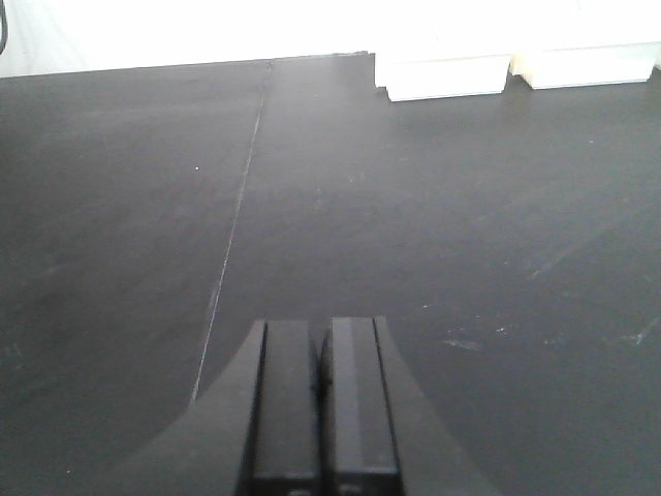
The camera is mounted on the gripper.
camera to the spot at (555,375) longer than camera to the spot at (491,16)? Answer yes or no.
no
which is nearer, the spot at (415,261) or the spot at (441,376)
Reply in plain English.
Of the spot at (415,261) and the spot at (441,376), the one in front from the camera's view is the spot at (441,376).
which of the spot at (404,411) and the spot at (607,254) does the camera see from farther away
Reply in plain English.
Comparing how far the spot at (404,411) and the spot at (607,254) are from the camera, the farther is the spot at (607,254).
Checking: how far is the spot at (35,164) from my camera right now? Reply in plain English.
The spot at (35,164) lies at roughly 52.0 centimeters from the camera.
